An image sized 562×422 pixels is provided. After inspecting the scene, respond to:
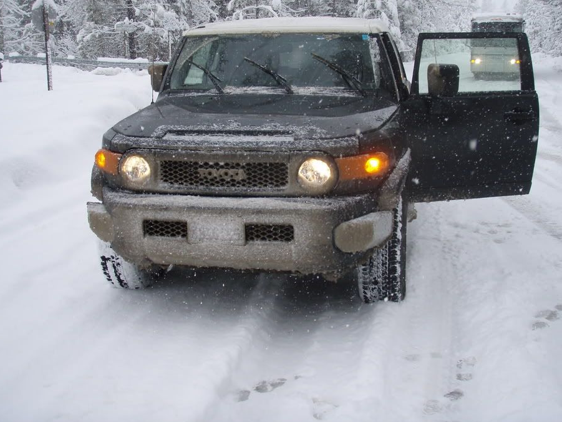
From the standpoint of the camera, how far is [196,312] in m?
3.70

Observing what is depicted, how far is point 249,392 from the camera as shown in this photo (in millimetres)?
2778

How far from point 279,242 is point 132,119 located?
1312 millimetres

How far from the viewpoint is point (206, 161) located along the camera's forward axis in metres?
3.13

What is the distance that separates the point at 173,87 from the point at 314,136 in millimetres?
1728

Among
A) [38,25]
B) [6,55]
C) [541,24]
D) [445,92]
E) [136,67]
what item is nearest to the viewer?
[445,92]

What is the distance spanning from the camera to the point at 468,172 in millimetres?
4249

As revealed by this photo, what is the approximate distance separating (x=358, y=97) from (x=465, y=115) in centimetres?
88

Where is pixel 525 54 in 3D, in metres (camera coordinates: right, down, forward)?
(1.89, -1.21, 4.33)

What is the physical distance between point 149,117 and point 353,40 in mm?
1625

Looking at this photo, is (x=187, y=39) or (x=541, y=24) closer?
(x=187, y=39)

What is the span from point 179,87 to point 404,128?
172 centimetres

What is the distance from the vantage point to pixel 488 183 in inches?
169

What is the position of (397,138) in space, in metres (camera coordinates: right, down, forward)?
(0.71, -0.44, 3.46)

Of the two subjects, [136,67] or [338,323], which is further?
[136,67]

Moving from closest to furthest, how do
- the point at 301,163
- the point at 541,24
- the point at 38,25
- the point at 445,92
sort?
the point at 301,163 < the point at 445,92 < the point at 38,25 < the point at 541,24

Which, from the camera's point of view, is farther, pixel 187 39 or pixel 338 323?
pixel 187 39

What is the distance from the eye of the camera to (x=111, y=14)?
1110 inches

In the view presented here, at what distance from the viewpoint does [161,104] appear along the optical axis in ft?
13.0

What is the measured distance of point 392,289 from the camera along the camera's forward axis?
11.9 feet

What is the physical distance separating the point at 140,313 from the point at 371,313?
1.49 meters

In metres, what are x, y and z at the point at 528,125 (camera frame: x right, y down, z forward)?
(1.85, -0.64, 4.20)

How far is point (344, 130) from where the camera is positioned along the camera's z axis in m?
3.13
